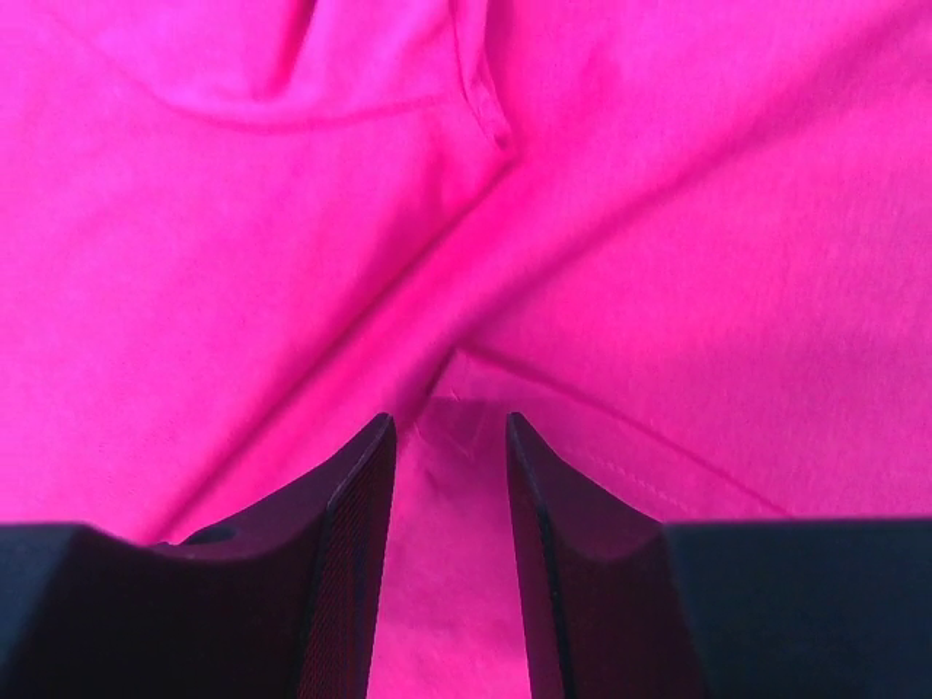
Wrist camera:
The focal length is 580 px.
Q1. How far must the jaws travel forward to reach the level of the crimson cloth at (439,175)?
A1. 6.3 cm.

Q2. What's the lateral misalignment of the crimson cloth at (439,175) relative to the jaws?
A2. Left by 0.3 cm.

